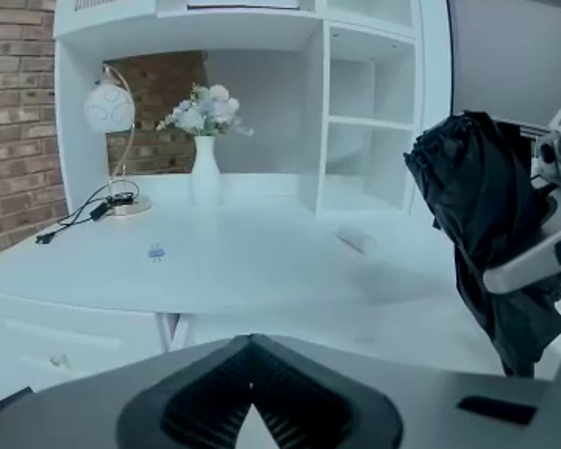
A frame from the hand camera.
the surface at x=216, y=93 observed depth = 59.5cm.
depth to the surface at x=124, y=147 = 82.3cm.
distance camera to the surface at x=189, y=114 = 55.2cm.
